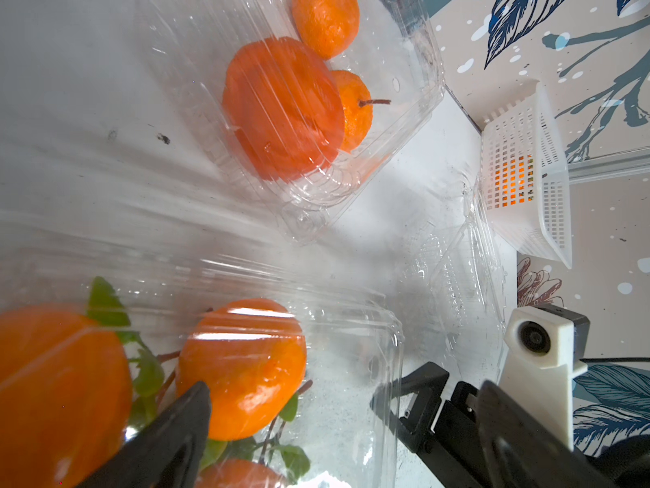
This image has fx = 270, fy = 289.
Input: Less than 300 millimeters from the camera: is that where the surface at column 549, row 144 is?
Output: Nope.
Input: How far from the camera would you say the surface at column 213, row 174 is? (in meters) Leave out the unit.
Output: 0.184
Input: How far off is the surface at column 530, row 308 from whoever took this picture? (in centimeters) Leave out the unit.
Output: 19.1
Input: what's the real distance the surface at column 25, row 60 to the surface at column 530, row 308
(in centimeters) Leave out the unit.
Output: 31.7
